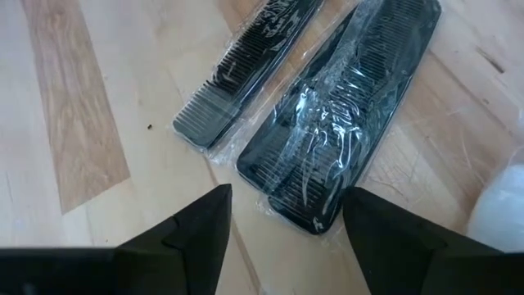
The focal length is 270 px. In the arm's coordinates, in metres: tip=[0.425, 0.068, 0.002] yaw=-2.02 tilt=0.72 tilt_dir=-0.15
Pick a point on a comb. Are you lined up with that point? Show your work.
Comb: pixel (254, 58)
Spot straight below the gripper: (291, 196)
Error right in the picture ≈ -0.018 m
Error up in the picture ≈ 0.076 m
Picture right, in the arm's axes = (cos(yaw), sin(yaw)) = (cos(-2.02), sin(-2.02)) = (-0.434, -0.901)
Picture up, in the arm's axes = (-sin(yaw), cos(yaw)) = (0.901, -0.434)
Move = error right × picture right + error up × picture up = -0.018 × (-0.434, -0.901) + 0.076 × (0.901, -0.434) = (0.076, -0.017) m
Goal = tip + move = (0.425, 0.068) + (0.076, -0.017) = (0.501, 0.051) m
Length of the move = √(0.076² + (-0.017)²) = 0.078 m
Lined up (within 0.02 m)? 0.078 ≥ 0.02, so no
